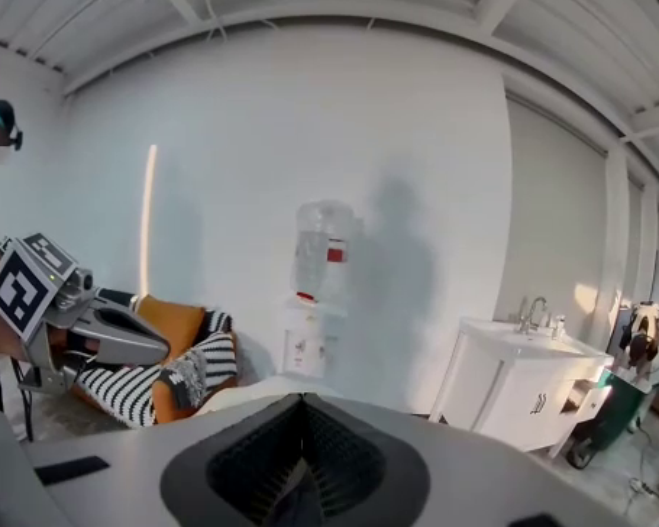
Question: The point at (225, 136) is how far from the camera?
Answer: 119 cm.

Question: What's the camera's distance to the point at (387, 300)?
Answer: 124 cm.

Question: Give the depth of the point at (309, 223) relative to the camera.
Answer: 96 cm.

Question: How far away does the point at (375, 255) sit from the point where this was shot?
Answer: 122 cm.

